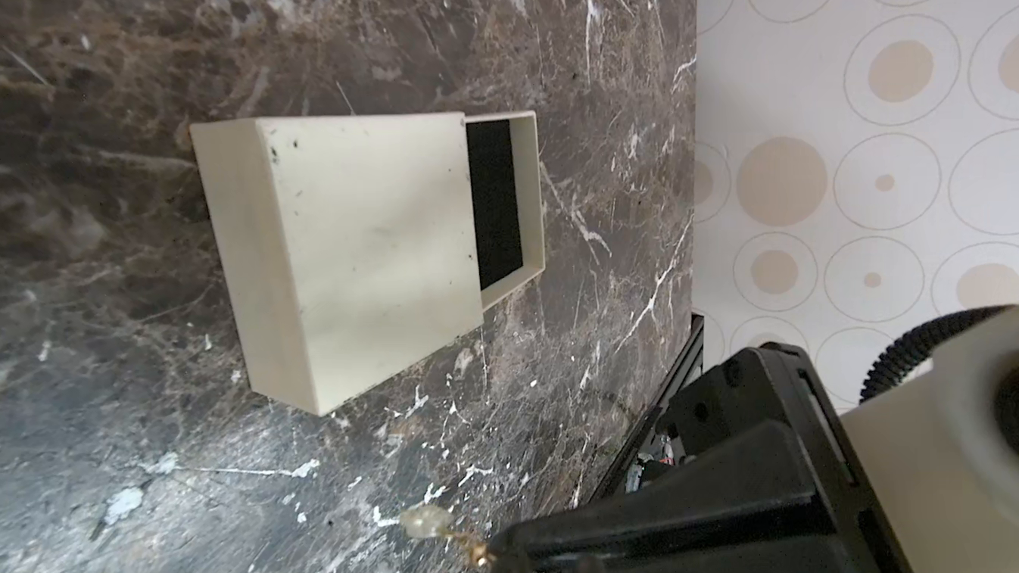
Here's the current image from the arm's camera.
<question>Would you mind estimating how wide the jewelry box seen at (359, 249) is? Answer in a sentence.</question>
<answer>The true width of the jewelry box seen at (359, 249) is 78mm.</answer>
